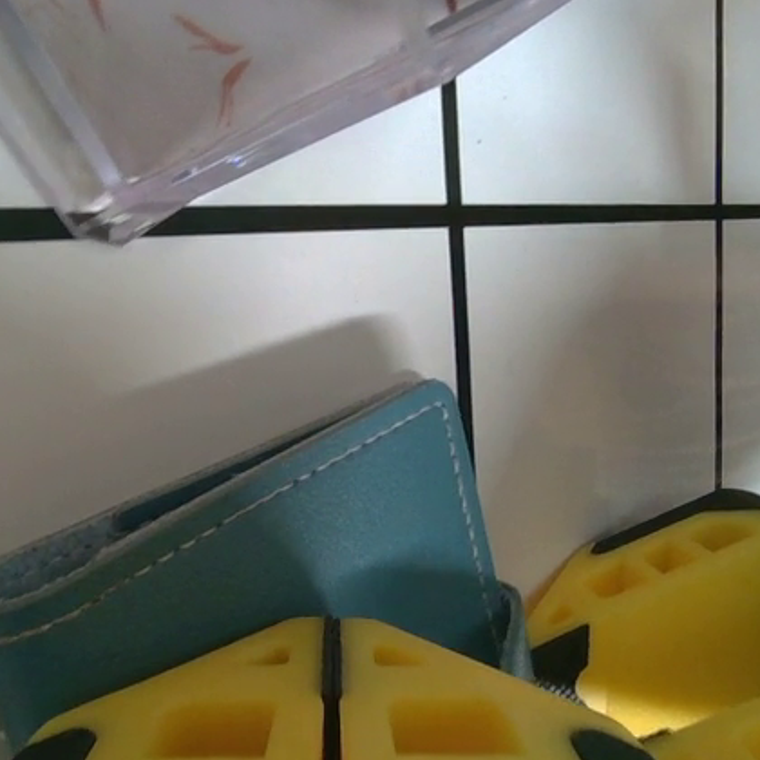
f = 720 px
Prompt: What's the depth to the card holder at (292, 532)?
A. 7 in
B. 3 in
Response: B

